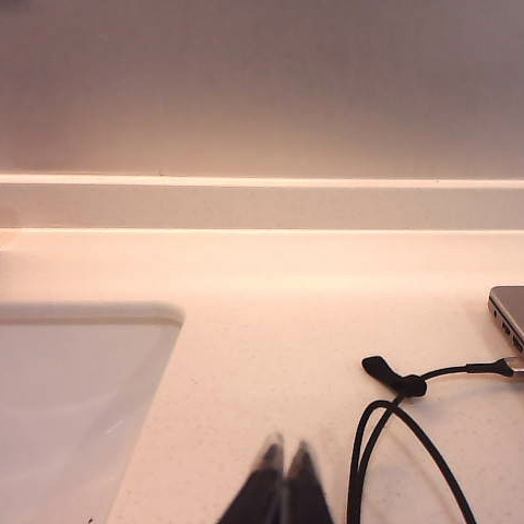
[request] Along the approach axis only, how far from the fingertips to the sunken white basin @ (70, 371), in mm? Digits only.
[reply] 171
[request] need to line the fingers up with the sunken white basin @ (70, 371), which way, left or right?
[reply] left
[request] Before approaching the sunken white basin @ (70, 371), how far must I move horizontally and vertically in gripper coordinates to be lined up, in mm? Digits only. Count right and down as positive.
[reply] (-157, 129)
